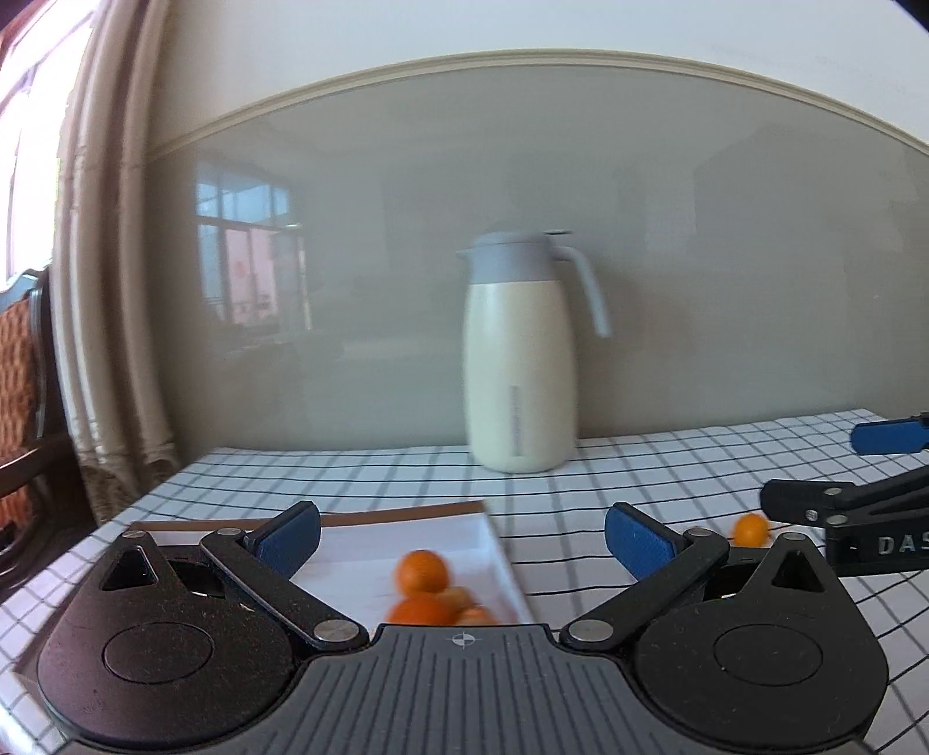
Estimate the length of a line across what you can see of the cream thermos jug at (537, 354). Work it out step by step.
Physical span ≈ 26.7 cm
Opposite edges: (533, 233), (541, 470)
Span in pixels = √((541 − 533)² + (470 − 233)²) = 237 px
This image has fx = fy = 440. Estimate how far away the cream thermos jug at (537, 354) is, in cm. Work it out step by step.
Depth = focal length × physical span ÷ span in pixels = 440 × 26.7 ÷ 237 = 49.6 cm
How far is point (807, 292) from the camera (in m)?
0.516
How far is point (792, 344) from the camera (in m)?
0.539
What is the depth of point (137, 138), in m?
0.470
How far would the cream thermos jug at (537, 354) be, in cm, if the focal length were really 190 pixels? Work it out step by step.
Depth = focal length × physical span ÷ span in pixels = 190 × 26.7 ÷ 237 = 21.4 cm
